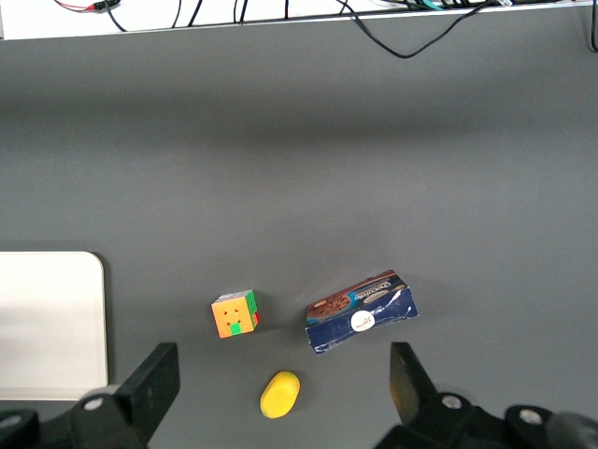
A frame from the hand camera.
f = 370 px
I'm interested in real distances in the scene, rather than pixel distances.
The Euclidean distance from the point at (276, 117) to the point at (497, 98) measures 36.1 cm.
The point at (215, 112) is at a depth of 61.5 cm.
The point at (155, 335) sits 63.8 cm from the camera.
From where the picture was taken, the point at (536, 189) is about 61.1 cm away.
